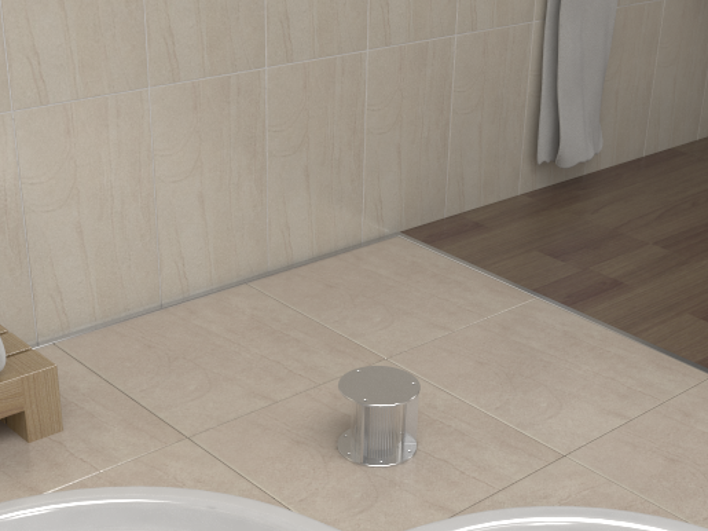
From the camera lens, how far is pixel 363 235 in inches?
125

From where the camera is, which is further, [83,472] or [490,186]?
[490,186]

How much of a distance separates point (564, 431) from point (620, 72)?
1.68 m

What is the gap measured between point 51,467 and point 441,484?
2.28 feet

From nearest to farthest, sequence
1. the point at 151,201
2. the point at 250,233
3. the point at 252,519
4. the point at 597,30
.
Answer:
1. the point at 252,519
2. the point at 151,201
3. the point at 250,233
4. the point at 597,30

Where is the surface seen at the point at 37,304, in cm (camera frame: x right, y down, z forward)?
(-65, 8, 260)

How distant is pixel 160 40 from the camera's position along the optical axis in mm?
2592

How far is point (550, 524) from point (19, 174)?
1247 mm

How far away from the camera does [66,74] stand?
2.48 meters

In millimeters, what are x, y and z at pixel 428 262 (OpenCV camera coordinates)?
(188, -8, 3082)

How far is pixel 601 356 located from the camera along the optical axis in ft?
8.62

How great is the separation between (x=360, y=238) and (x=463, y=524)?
127 centimetres

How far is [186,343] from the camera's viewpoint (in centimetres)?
264

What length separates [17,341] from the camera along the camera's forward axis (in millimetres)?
2333

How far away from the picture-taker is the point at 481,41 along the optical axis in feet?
10.6

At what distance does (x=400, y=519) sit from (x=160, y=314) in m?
0.93

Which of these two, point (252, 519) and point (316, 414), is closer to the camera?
point (252, 519)

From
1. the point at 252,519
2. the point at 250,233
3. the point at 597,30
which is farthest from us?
the point at 597,30

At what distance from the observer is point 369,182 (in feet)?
10.3

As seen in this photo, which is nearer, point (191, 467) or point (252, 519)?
point (252, 519)

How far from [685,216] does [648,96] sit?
1.83 feet

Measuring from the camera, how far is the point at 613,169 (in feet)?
12.4

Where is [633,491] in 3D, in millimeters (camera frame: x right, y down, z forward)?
(503, 407, 2149)
